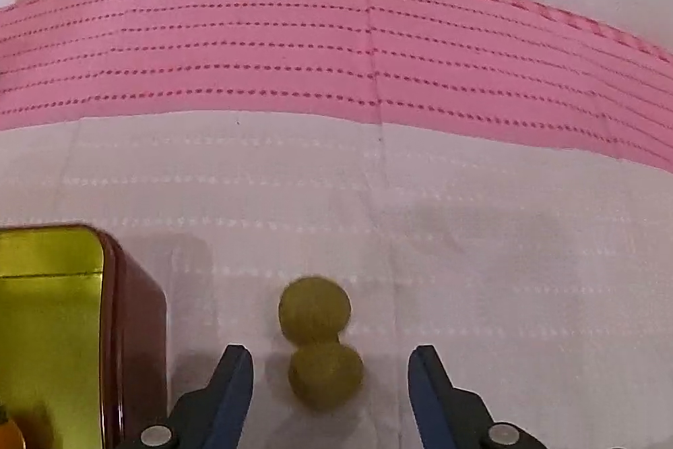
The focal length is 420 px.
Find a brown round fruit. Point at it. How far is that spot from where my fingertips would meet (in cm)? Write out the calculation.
Where the fingertips would meet: at (332, 356), depth ≈ 13.1 cm
Brown round fruit: at (326, 373), depth ≈ 12.6 cm
Forward = object depth − fingertip depth = 12.6 − 13.1 = -0.5 cm
Right of the fingertips ≈ -0.2 cm
Down from the fingertips ≈ 0.5 cm
Distance = √(forward² + right² + down²) = √((-0.5)² + (-0.2)² + 0.5²) = 0.7 cm
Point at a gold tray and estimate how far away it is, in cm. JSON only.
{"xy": [45, 319], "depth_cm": 13.9}
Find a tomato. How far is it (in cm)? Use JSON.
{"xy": [0, 437], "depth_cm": 10.1}
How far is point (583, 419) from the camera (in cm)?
14.1
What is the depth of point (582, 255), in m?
0.170
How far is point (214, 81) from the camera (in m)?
0.194
